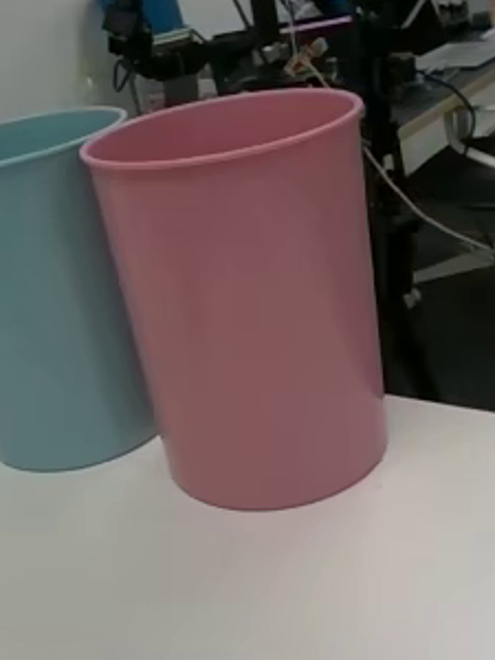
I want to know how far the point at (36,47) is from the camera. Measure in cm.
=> 200.9
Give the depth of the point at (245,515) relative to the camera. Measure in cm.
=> 53.0
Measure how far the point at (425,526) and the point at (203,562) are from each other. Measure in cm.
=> 12.8
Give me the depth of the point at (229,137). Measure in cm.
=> 57.8
